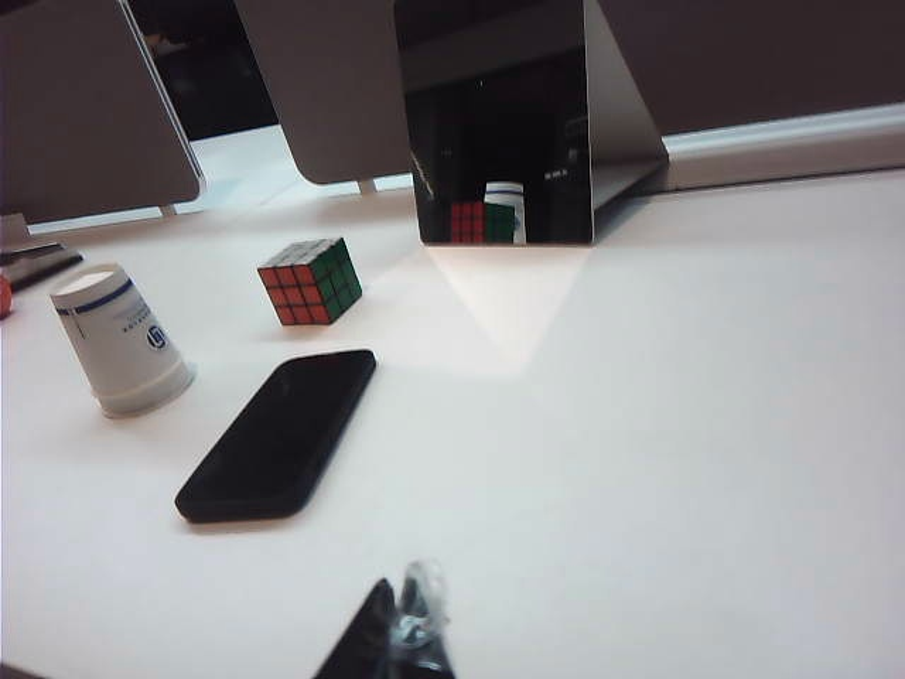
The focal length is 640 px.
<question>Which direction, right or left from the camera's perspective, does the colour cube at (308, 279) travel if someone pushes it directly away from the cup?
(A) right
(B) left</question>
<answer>(A)</answer>
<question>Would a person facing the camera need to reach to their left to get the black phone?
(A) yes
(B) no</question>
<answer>(B)</answer>
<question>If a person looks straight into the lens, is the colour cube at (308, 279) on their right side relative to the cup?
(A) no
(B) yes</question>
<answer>(A)</answer>
